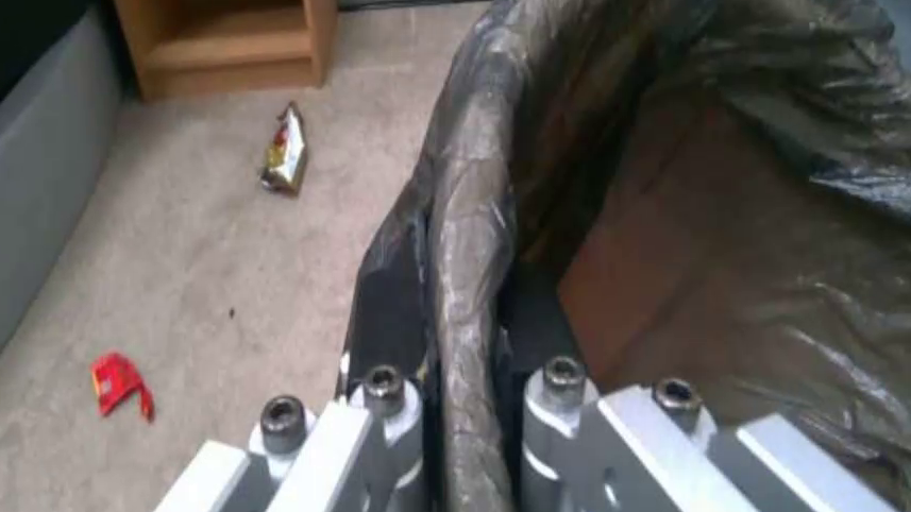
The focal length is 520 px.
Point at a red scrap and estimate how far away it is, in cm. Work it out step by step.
Position in the image: (115, 376)
Edges: (97, 395), (144, 383)
Span in pixels = √((144 - 97)² + (395 - 383)²) = 49 px
Actual span ≈ 5.9 cm
Depth = focal length · actual span / span in pixels = 520 · 5.9 / 49 = 62.6 cm
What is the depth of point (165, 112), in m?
1.108
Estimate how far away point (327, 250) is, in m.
0.827
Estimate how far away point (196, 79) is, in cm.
116.9
